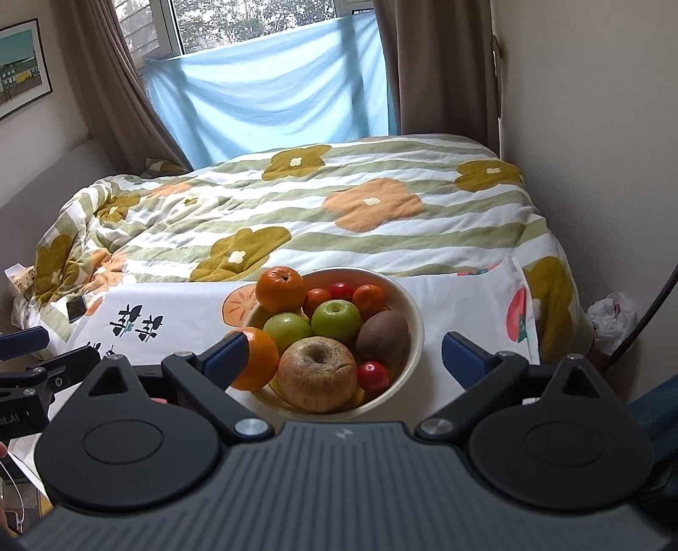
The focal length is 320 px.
### Would the brownish apple located at column 316, row 375 be narrow enough to fit between fingers spread 3 cm apart? Answer yes or no.
no

### Considering the location of the kiwi located at column 382, row 341, what displacement along the camera's left/right, up/down and forward/back would the brownish apple located at column 316, row 375 need to reach it? A rough figure will do.
6 cm right, 2 cm up and 5 cm forward

### To move the kiwi located at column 382, row 341 onto the spot where the small red tomato located at column 373, row 375 is, which way and how far in camera left/right, up/down and forward/back? A rough figure will do.
1 cm left, 3 cm down and 3 cm back

